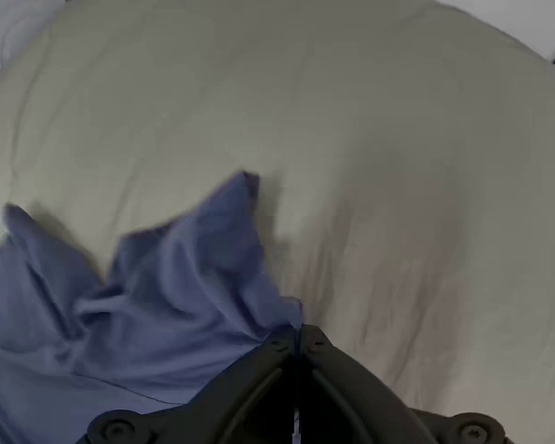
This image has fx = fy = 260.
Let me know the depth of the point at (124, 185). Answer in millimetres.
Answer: 204 mm
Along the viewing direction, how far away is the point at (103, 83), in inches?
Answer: 10.4 in
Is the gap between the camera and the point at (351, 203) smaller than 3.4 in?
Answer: nope
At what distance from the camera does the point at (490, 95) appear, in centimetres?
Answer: 24.7 cm
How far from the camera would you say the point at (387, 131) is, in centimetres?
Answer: 21.7 cm
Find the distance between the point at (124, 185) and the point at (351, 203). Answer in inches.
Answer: 7.7 in
